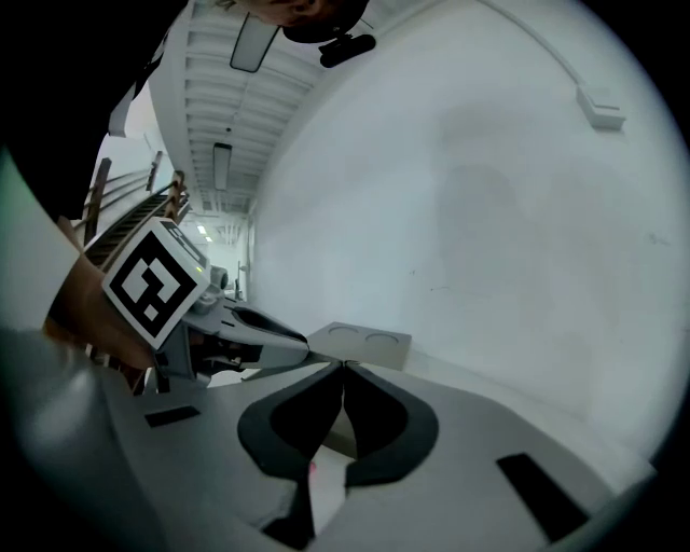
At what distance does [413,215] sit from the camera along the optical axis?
394 mm

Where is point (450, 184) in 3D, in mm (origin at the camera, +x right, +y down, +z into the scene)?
(243, -210, 311)

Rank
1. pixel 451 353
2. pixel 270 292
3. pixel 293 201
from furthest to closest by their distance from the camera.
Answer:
1. pixel 270 292
2. pixel 293 201
3. pixel 451 353

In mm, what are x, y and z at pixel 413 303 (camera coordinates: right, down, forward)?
(176, 74, 400)

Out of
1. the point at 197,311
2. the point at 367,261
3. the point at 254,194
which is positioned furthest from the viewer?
the point at 254,194

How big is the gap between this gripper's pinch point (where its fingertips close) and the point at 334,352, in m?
0.239

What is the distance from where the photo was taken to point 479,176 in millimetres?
257

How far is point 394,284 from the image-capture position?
1.472 ft

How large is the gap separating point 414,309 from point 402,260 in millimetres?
136

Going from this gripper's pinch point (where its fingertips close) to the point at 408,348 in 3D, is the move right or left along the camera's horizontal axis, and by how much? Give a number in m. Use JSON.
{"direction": "right", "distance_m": 0.143}

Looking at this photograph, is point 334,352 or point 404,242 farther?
point 404,242

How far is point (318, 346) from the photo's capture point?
34.0cm

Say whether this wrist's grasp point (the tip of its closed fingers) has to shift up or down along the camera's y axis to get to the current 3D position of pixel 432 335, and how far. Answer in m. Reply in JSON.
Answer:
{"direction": "down", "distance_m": 0.096}

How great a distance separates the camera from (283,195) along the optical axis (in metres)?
1.260

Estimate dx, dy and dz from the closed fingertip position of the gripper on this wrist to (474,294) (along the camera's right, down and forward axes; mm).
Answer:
(276, -12, 178)

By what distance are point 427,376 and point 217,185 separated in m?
3.321

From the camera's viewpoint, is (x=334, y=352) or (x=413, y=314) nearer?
(x=334, y=352)

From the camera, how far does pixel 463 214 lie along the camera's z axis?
0.297m

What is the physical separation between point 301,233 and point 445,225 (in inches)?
31.08

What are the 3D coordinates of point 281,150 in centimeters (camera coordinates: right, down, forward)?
(-70.4, -137.8, 146.4)

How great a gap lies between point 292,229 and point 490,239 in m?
1.044

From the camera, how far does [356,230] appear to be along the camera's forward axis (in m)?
0.566

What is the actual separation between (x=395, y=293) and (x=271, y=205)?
1.659 m

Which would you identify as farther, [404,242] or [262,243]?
[262,243]

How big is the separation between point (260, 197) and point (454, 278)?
8.677 feet

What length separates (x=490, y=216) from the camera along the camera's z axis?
0.831 ft

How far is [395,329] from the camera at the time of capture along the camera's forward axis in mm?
440
